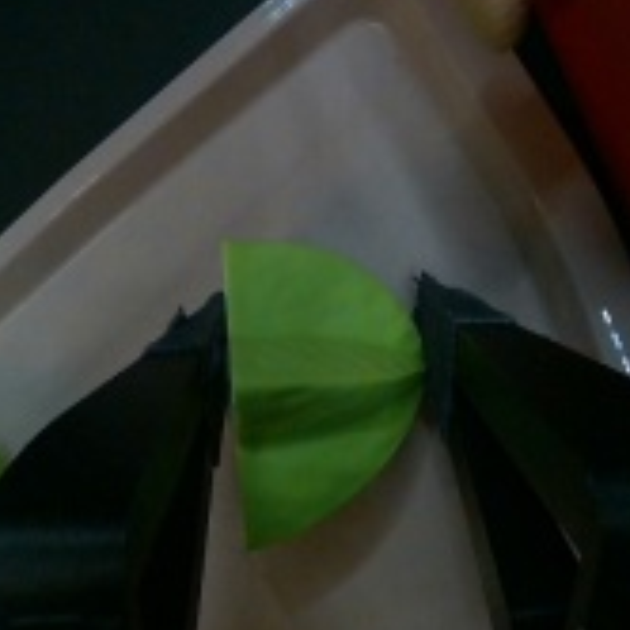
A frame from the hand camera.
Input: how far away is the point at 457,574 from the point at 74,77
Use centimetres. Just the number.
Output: 15.6
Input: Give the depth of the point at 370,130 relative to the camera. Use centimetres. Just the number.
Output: 15.9
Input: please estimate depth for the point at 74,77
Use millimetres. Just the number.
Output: 183
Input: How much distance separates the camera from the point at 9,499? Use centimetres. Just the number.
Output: 7.3
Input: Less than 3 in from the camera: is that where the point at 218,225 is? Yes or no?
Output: No
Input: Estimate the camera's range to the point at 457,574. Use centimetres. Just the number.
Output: 15.1
